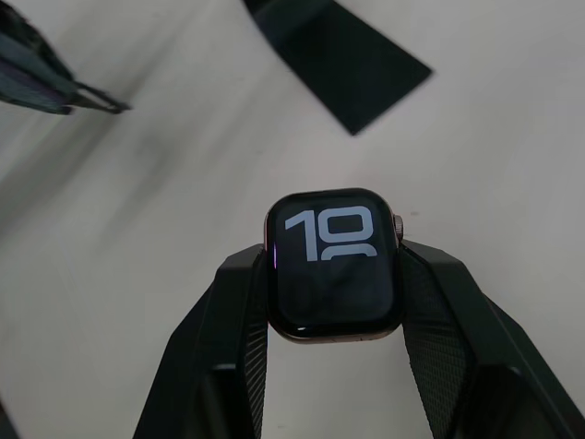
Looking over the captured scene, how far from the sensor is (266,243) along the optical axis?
0.096 meters

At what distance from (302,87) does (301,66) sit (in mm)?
15

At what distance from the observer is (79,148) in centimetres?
27.7

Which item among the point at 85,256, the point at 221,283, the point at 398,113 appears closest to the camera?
the point at 221,283

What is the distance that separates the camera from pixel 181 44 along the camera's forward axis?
0.922ft

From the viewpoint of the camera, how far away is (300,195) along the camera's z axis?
9.8cm

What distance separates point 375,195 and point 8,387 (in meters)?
0.248

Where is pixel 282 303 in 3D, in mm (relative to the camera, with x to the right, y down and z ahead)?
(-2, 20, 88)

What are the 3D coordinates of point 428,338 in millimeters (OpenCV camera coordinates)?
(28, 25, 76)

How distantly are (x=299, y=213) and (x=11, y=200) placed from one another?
295 mm

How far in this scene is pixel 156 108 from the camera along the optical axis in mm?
262

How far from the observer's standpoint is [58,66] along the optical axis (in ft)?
0.447

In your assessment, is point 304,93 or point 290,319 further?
point 304,93

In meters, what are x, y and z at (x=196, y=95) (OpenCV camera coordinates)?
(-0.067, -0.086, 0.251)

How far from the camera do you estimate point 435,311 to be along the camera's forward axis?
71mm

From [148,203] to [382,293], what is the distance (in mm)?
183

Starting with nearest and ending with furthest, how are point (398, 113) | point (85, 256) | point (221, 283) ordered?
point (221, 283)
point (398, 113)
point (85, 256)

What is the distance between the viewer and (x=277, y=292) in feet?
0.293

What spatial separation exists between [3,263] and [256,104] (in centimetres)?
21.5

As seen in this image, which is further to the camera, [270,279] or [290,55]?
[290,55]

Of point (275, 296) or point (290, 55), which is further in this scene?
point (290, 55)

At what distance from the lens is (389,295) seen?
0.087 m
